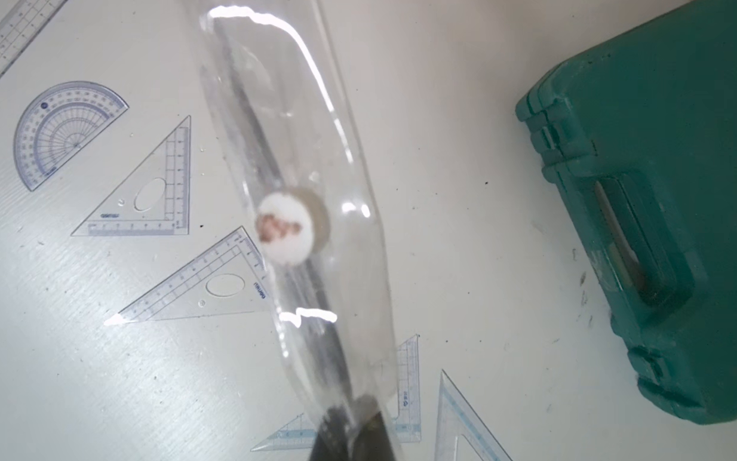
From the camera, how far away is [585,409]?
1.068ft

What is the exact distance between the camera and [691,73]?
10.88 inches

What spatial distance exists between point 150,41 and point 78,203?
12.7cm

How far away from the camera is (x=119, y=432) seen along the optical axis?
0.938 feet

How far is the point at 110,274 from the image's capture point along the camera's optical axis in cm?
28.6

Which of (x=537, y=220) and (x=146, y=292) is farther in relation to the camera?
(x=537, y=220)

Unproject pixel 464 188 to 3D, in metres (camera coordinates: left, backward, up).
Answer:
(-0.074, -0.316, 0.031)

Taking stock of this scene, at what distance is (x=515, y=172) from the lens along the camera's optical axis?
321mm

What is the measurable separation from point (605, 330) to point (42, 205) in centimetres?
43.5

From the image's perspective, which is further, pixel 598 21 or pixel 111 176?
pixel 598 21

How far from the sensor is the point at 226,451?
11.60 inches

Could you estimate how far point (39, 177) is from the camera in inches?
11.02

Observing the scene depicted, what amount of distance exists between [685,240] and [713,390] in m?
0.090

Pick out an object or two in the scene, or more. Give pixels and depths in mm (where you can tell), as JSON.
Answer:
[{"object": "protractor", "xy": [70, 133], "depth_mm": 283}, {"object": "green case", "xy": [727, 186], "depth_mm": 279}, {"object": "straight ruler", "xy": [0, 46], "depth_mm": 277}, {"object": "clear ruler set sleeve", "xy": [273, 98]}]

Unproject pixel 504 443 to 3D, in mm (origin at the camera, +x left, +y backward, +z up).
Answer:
(-100, -318, -147)

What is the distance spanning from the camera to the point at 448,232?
31.5 cm

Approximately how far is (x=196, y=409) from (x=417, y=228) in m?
0.205
